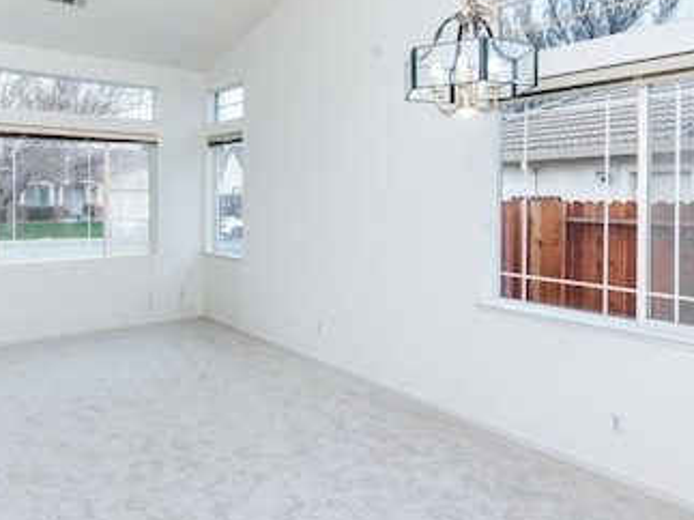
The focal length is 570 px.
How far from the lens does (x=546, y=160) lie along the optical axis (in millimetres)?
3553

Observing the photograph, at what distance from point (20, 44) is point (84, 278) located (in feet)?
7.94

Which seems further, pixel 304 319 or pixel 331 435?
pixel 304 319

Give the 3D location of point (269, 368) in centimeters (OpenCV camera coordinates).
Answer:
(-69, 90, 487)

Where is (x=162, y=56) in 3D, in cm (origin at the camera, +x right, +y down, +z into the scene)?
(-201, -220, 569)

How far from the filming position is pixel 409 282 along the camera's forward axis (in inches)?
168

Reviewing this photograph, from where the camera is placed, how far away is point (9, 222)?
515cm

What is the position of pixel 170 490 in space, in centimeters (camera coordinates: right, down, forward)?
(-91, 115, 288)

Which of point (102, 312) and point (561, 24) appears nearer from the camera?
point (561, 24)

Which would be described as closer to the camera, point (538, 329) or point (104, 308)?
point (538, 329)

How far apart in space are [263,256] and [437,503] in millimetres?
3272

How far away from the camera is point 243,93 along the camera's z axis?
577 cm

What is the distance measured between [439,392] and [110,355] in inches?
113

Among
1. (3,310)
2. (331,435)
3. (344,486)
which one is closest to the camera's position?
(344,486)

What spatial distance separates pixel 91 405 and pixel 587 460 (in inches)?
122

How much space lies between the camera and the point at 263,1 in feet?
16.6

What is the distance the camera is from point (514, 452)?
3.58 metres

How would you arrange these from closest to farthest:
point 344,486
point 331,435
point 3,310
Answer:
1. point 344,486
2. point 331,435
3. point 3,310

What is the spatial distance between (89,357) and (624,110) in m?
4.46

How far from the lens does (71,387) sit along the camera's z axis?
4.16 meters

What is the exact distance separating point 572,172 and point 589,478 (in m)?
1.65

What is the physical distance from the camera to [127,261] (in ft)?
19.6

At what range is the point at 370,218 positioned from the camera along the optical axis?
4.51 metres
